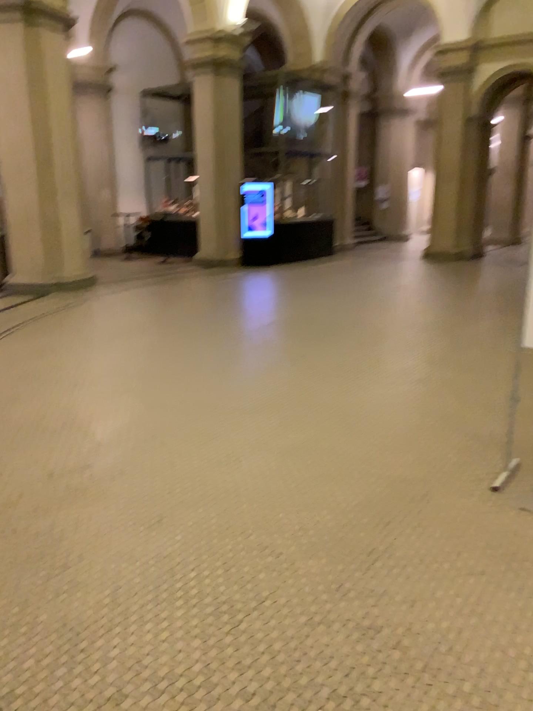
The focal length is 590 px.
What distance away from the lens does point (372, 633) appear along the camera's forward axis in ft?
6.77

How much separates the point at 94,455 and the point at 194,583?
4.49 feet

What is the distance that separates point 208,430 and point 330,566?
5.11 ft

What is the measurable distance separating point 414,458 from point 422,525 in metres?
0.71

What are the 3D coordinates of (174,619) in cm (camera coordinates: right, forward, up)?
(-33, 213, -98)

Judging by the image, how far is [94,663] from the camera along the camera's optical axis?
1941 millimetres

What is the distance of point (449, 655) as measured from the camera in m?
1.97

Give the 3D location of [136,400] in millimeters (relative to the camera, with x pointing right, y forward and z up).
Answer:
(-958, 4359, -387)

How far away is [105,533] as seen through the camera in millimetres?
2664

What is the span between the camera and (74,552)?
253 centimetres

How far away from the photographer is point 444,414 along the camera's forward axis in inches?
159

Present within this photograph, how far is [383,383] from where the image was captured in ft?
15.2

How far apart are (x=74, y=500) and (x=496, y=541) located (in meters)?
2.01

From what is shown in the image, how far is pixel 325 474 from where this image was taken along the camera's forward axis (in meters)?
3.21

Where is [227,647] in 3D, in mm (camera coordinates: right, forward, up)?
(-128, 2004, -1019)

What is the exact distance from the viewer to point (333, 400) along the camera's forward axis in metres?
4.33

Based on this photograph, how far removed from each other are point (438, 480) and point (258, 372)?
214 cm

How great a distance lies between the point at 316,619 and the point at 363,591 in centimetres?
25
